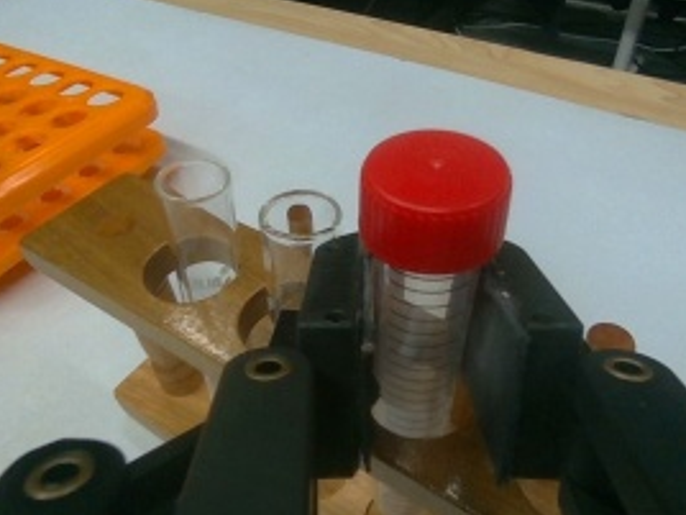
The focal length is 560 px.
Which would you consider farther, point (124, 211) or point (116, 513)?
point (124, 211)

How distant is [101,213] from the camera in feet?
0.477

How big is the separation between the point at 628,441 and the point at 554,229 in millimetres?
214

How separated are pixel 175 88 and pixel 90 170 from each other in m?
0.129

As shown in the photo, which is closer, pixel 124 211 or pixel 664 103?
pixel 124 211

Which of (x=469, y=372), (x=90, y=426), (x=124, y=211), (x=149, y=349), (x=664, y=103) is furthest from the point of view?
(x=664, y=103)

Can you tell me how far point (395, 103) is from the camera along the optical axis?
343 millimetres

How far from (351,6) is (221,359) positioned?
1.596 m

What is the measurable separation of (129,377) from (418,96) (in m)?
0.243

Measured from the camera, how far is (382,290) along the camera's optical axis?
7.5 centimetres

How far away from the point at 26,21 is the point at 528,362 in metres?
0.542

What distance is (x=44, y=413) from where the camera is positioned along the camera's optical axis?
20.3 centimetres

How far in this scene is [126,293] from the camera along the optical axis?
0.126 m

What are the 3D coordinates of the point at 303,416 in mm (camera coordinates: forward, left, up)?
(60, 4, -17)

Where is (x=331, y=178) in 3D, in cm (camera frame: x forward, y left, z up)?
(29.3, 0.6, 4.2)

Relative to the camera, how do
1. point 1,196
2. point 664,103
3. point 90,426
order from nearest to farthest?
point 90,426 → point 1,196 → point 664,103

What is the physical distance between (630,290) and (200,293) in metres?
0.181

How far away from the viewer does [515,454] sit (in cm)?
7.3

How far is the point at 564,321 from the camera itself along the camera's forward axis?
68mm

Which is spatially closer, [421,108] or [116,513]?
[116,513]

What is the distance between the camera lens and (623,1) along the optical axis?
6.114ft

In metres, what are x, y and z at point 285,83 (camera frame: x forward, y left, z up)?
(0.371, 0.038, 0.116)

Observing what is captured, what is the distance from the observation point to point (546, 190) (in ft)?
0.900
